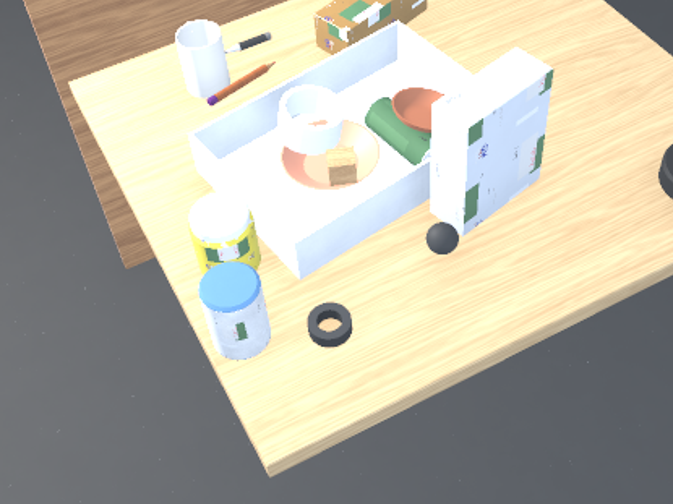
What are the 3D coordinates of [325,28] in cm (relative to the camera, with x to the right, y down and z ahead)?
(-1.8, -35.4, 150.8)

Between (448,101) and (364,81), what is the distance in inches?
13.80

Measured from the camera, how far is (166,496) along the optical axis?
5.887 ft

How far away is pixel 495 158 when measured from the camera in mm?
1220

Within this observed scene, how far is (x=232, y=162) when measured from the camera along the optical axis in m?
1.400

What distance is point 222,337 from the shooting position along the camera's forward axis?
3.778ft

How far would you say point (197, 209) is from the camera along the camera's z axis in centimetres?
121.4

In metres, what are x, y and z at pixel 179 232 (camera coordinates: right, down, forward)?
(-0.217, -0.027, 1.327)

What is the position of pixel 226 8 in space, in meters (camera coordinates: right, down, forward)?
(-0.206, -0.454, 1.778)

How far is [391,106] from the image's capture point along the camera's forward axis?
137.7cm

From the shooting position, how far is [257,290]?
111.9cm

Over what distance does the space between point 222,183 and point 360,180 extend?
19.0 centimetres

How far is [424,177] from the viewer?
129.3 cm

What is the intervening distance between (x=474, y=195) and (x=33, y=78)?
1.716 meters

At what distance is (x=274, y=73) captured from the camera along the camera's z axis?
59.97 inches
